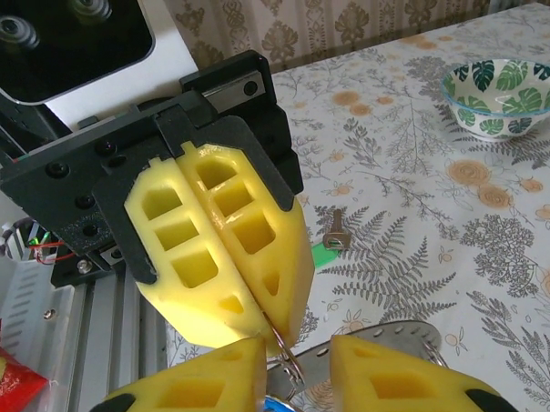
Relative to my gripper, is the green key on the left or the right? Use a full sentence.
To reach the green key, the hand has to go right.
how much further forward from the gripper tips to the green key
A rough figure will do. Use a full sentence.
Counting only the direction the gripper points, the green key is ahead of the jaw tips by 22cm.
